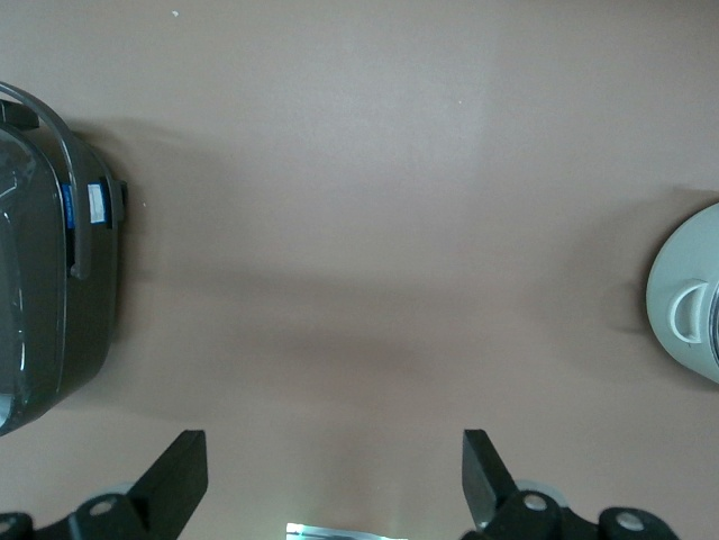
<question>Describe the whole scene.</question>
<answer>A plain beige surface fills most of the view, with a dark, glossy appliance cut off at the left edge and a pale mint-green rounded object cut off at the right. Two black gripper fingers reach in from the bottom, with a shiny strip of something between them.</answer>
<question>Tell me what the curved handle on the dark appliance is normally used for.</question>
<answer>It is normally used for lifting and carrying the appliance.</answer>
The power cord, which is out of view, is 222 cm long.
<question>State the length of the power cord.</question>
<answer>222 cm</answer>
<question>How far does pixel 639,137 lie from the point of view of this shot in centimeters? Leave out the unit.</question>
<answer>56.5</answer>
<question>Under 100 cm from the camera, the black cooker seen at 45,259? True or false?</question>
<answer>True.</answer>
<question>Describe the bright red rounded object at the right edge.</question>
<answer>It isn't red; it's pale mint green.</answer>
